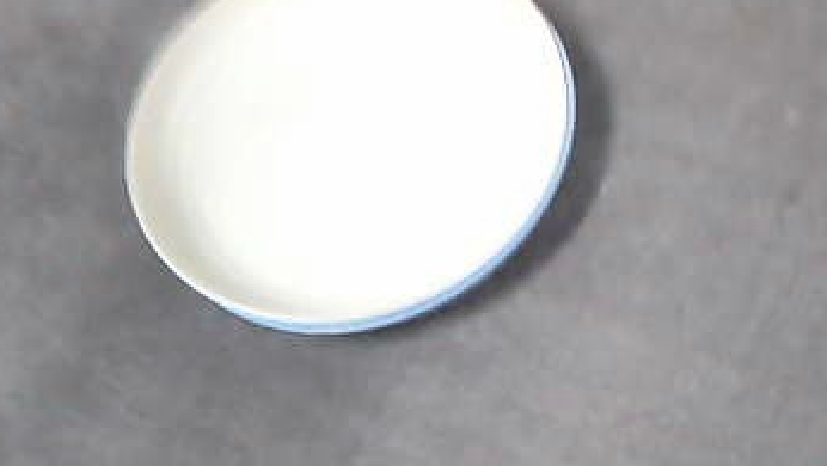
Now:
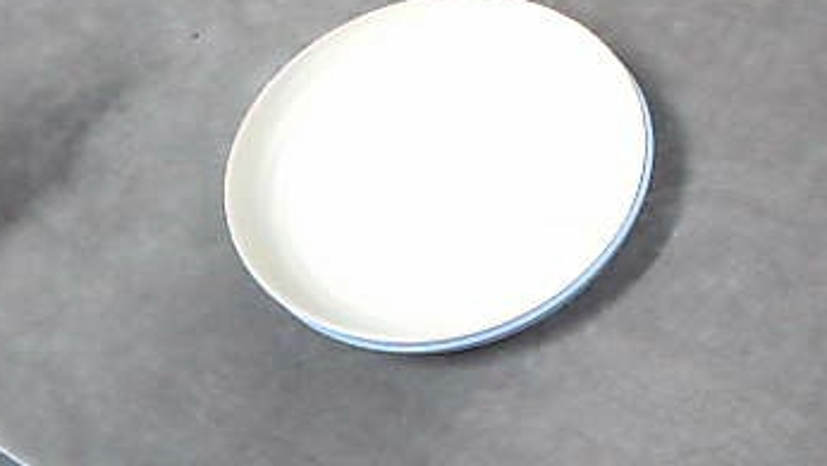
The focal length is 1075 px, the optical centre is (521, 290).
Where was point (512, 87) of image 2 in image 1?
[425, 39]
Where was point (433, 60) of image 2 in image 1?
[341, 14]
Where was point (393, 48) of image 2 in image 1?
[297, 3]
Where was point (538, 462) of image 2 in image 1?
[474, 438]
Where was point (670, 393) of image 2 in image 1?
[604, 358]
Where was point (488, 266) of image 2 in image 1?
[411, 235]
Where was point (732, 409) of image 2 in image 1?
[668, 372]
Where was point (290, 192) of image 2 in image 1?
[199, 165]
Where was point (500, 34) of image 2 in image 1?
out of view
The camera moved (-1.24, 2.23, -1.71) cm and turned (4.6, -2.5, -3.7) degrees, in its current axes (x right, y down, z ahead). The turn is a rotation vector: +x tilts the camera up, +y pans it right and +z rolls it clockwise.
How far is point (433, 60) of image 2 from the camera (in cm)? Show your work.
Match in image 1: (341, 14)
Lens distortion: small
With the camera's turn undone = (341, 14) rotated by (-4.6, 2.5, 3.7) degrees = (407, 96)
Parallax in y = 96 - 60 = 36 px
Pixels from centre = 96 - 290 = -194 px
Depth = (focal length · move down - pixels from centre · move ahead) / parallax = (1075 · 2.23 - (-194) · (-1.71)) / 36 = (2397.25 - 331.74) / 36 = 2065.51 / 36 = 57.4 cm
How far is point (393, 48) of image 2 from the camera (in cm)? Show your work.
Match in image 1: (297, 3)
Lens distortion: small
With the camera's turn undone = (297, 3) rotated by (-4.6, 2.5, 3.7) degrees = (365, 84)
Parallax in y = 84 - 48 = 36 px
Pixels from centre = 84 - 290 = -206 px
Depth = (focal length · move down - pixels from centre · move ahead) / parallax = (1075 · 2.23 - (-206) · (-1.71)) / 36 = (2397.25 - 352.26) / 36 = 2044.99 / 36 = 56.8 cm
